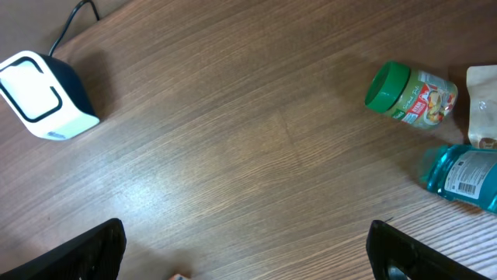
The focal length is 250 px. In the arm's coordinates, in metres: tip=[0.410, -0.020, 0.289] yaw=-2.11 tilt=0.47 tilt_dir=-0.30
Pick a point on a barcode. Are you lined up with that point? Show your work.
Barcode: pixel (467, 187)
Going straight down, the gripper lands at: (270, 166)
Gap right in the picture ≈ 0.227 m
Gap up in the picture ≈ -0.015 m
Picture right, in the arm's axes = (cos(yaw), sin(yaw)) = (cos(-2.11), sin(-2.11)) = (-0.513, -0.858)
Picture up, in the arm's axes = (-sin(yaw), cos(yaw)) = (0.858, -0.513)
Move = gap right × picture right + gap up × picture up = 0.227 × (-0.513, -0.858) + (-0.015) × (0.858, -0.513) = (-0.129, -0.187) m
Target = tip + move = (0.410, -0.020) + (-0.129, -0.187) = (0.281, -0.207) m
Distance to move = √((-0.129)² + (-0.187)²) = 0.227 m
Lined up (within 0.02 m)? 0.227 ≥ 0.02, so no
